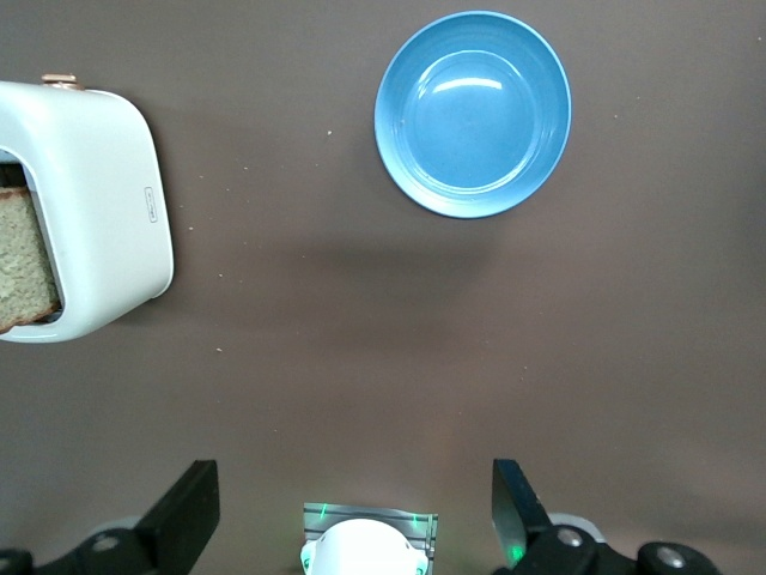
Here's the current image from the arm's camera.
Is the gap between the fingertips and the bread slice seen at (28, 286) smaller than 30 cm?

No.

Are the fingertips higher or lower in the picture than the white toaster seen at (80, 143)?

Lower.

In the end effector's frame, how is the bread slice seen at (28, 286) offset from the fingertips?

Left 29.5 cm / up 4.7 cm / forward 23.0 cm.

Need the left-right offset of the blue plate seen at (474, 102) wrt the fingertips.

Right 10.1 cm.

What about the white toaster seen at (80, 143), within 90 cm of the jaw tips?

Yes.

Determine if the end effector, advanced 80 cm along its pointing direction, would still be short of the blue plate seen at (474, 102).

No.

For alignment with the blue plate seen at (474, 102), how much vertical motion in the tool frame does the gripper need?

Up 23.2 cm.

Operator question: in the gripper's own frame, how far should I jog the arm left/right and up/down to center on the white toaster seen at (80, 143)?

Left 25.6 cm / up 17.0 cm.

